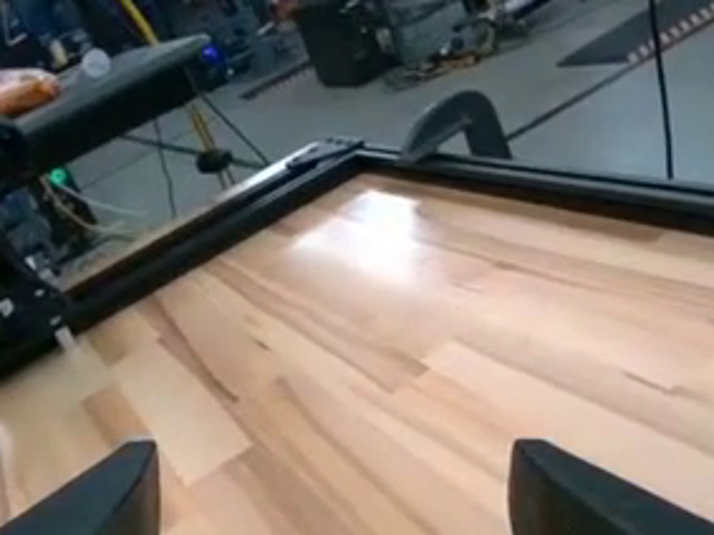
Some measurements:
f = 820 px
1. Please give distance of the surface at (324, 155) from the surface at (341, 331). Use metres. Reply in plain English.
The surface at (324, 155) and the surface at (341, 331) are 0.330 m apart.
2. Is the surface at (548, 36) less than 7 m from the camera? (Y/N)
Y
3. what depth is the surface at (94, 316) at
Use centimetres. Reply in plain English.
The camera is separated from the surface at (94, 316) by 67.7 cm.
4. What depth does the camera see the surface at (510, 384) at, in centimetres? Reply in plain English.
From where the picture was taken, the surface at (510, 384) is about 38.9 cm away.
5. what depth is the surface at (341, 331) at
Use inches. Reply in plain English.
From where the picture was taken, the surface at (341, 331) is about 19.7 in away.
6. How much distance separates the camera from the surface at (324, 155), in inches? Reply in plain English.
The depth of the surface at (324, 155) is 31.3 in.
